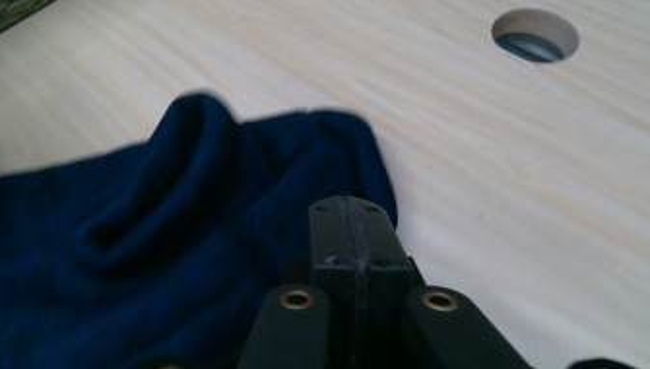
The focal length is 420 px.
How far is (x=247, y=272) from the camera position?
7.23 inches

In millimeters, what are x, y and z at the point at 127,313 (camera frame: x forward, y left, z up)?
(172, 84, -55)

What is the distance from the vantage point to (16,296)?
18.4 cm

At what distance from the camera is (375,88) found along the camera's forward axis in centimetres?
24.9

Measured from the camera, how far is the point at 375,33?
0.898 feet

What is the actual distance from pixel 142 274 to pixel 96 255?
0.022 m

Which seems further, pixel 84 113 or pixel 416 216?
pixel 84 113

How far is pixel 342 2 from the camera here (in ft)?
0.958

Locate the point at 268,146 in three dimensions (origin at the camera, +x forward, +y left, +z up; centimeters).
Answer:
(22.1, 3.0, 2.0)

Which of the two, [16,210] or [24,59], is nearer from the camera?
[16,210]

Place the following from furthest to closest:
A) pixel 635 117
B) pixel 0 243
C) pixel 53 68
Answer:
pixel 53 68 → pixel 635 117 → pixel 0 243

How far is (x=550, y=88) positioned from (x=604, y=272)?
0.354 ft

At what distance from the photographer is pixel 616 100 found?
0.238m

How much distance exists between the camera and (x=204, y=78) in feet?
0.852

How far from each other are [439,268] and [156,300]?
125mm

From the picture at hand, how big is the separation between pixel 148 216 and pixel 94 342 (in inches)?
2.29

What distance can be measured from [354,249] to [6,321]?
18.1cm

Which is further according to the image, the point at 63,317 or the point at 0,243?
the point at 0,243

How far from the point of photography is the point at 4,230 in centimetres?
20.4

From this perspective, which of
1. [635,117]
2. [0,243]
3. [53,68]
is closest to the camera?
[0,243]

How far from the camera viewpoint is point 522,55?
26.5 cm

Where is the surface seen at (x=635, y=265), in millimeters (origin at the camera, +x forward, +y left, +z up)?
(188, -134, -35)

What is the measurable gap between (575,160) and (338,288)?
188 millimetres
